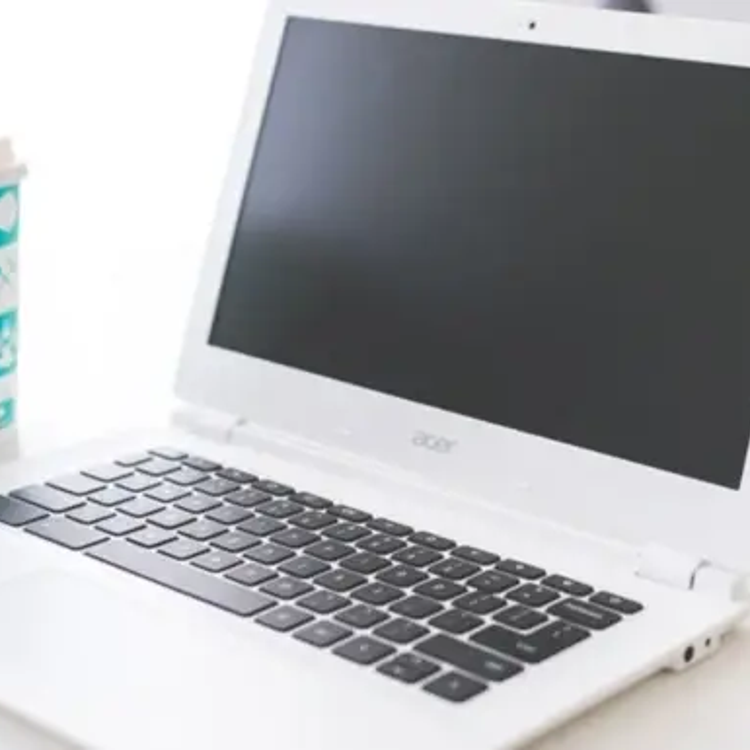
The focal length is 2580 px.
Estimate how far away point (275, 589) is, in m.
1.07
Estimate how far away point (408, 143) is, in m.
1.22
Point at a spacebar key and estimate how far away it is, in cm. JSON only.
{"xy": [180, 577], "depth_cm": 108.1}
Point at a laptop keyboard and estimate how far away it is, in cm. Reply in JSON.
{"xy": [314, 571], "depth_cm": 108.3}
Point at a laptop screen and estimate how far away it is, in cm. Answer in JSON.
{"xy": [526, 236], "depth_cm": 116.9}
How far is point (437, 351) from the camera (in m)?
1.18
